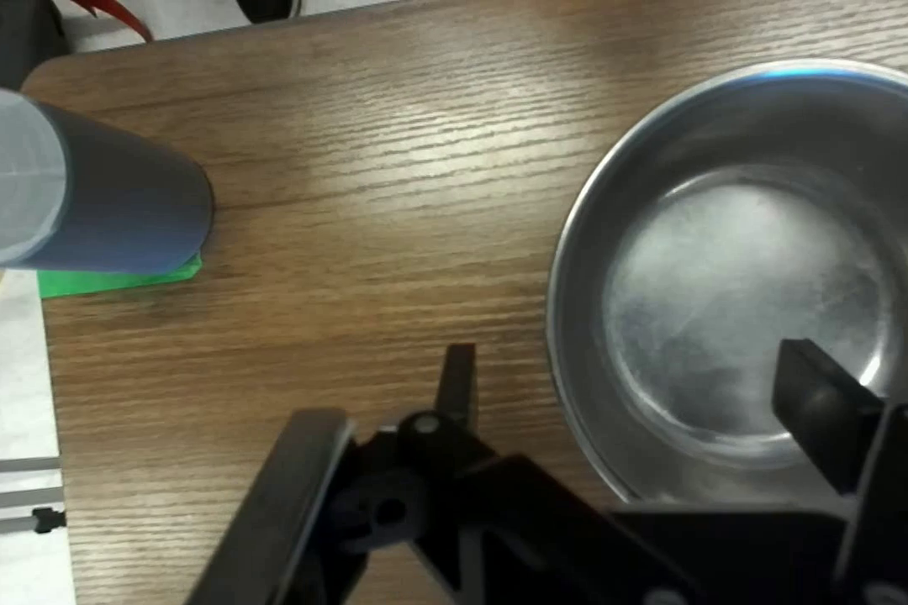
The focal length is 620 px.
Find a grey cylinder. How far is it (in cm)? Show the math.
Position in the image: (109, 192)
Edges: (93, 272), (99, 123)
Apparent size = √((99 − 93)² + (272 − 123)²) = 149 px
Actual size ≈ 4.2 cm
Depth = focal length × actual size / apparent size = 620 × 4.2 / 149 = 17.5 cm
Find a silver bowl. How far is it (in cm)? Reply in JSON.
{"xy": [751, 293], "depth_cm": 19.2}
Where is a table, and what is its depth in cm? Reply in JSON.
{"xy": [361, 127], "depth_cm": 20.6}
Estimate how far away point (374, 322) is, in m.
0.207
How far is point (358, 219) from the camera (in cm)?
20.6
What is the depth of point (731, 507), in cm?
10.0
